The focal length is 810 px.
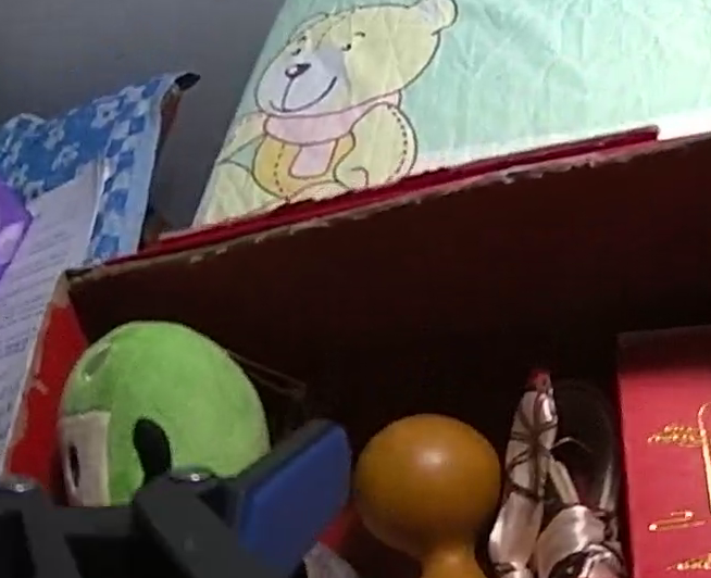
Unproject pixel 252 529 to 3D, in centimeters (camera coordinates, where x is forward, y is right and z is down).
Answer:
(11.3, -1.6, 3.4)

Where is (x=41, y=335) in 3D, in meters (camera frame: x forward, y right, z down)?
(0.308, -0.127, 0.019)

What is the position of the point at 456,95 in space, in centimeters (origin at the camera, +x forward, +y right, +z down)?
(50.2, 6.2, -12.3)

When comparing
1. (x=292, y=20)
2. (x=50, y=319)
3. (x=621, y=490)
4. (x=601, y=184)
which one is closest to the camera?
(x=601, y=184)

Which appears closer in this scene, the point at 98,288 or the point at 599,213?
the point at 599,213

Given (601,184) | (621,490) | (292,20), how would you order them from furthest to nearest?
1. (292,20)
2. (621,490)
3. (601,184)

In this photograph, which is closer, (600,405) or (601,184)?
(601,184)

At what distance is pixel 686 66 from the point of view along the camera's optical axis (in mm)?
434

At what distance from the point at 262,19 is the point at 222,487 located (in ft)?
2.254

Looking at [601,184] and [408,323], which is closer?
[601,184]

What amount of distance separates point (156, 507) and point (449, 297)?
209 mm

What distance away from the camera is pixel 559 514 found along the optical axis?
0.873 ft

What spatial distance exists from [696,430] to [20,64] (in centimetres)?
80.1

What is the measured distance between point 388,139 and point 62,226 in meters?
0.293

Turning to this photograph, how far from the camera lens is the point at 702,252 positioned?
10.44 inches

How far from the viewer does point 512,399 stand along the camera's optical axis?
0.339 metres

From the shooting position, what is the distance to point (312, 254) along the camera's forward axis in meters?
0.290

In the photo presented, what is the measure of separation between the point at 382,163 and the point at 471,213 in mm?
230

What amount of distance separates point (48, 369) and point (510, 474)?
0.183 m

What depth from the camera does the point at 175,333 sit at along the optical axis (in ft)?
0.912

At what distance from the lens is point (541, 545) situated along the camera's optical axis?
268mm

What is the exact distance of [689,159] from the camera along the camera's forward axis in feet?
0.776

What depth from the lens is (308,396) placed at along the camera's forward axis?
1.127 feet
